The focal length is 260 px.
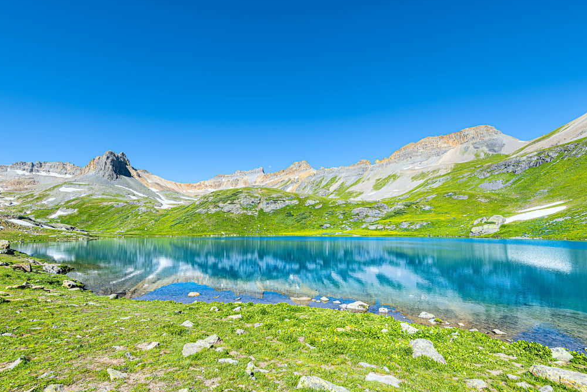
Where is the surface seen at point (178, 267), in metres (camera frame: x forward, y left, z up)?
(58.59, 27.23, -17.49)

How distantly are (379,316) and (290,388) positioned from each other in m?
16.0

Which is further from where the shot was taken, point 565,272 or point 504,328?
point 565,272

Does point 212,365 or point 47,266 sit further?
point 47,266

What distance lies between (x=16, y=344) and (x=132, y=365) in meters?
7.37

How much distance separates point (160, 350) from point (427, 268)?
180ft

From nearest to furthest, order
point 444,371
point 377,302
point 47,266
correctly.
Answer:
point 444,371 < point 377,302 < point 47,266

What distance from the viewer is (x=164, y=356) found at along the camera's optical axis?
44.4ft

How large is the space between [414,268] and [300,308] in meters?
38.3

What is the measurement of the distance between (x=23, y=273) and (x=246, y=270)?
3559 centimetres

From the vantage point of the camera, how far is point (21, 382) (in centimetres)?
972

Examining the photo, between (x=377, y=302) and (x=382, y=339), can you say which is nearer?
(x=382, y=339)

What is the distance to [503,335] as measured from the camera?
2212 centimetres

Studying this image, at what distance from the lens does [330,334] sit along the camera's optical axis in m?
18.7

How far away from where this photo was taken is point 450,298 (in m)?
33.9

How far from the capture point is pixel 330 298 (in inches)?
1378

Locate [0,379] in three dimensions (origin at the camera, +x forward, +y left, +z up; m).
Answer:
(9.87, 12.24, -7.74)

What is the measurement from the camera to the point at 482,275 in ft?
155

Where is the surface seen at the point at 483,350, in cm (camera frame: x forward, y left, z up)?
(1700, -1272, -1057)

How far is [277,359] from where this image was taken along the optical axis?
46.6 feet

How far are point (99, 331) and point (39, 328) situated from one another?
379 centimetres

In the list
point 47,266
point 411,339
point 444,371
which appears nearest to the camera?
point 444,371

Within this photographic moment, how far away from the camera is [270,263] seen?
216 feet
